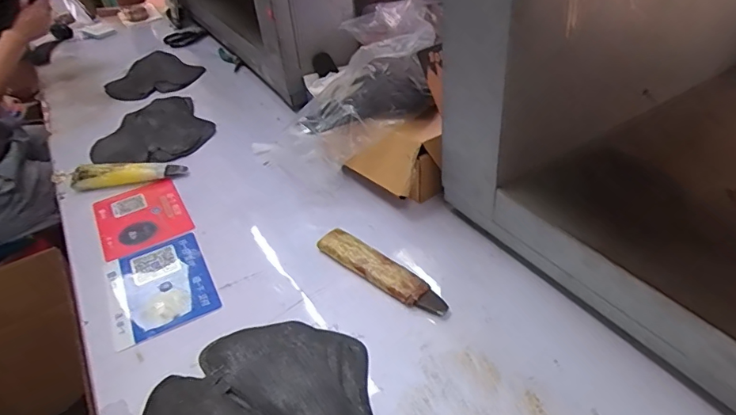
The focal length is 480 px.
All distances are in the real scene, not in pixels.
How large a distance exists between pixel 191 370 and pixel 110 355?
10.0cm

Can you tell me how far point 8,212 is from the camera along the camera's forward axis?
47.17 inches

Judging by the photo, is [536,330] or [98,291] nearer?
[536,330]

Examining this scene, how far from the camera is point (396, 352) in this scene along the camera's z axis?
0.498 metres

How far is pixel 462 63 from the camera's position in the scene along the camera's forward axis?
0.531 m

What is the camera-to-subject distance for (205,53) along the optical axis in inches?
49.41

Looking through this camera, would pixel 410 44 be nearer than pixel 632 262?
No

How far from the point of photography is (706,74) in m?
0.703

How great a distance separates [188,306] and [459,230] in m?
0.354

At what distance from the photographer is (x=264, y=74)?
1.049 m

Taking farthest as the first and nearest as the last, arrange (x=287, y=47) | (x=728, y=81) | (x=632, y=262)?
(x=287, y=47) → (x=728, y=81) → (x=632, y=262)

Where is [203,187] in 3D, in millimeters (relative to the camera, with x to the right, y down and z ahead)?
(-267, -33, 787)

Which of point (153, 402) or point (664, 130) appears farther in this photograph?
point (664, 130)

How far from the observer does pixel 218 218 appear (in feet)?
2.388

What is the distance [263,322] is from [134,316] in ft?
0.522

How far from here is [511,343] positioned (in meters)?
0.494

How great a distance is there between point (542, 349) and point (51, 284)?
113.0cm

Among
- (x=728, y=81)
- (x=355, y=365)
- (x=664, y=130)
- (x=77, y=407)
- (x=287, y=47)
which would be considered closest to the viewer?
(x=355, y=365)

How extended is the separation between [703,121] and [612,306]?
31.8cm

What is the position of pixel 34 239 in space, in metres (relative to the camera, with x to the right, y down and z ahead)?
(-0.873, 0.084, 1.264)

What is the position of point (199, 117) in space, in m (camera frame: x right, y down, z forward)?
(-0.335, -0.178, 0.958)

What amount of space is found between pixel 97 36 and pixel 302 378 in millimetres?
1340

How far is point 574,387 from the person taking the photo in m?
0.450
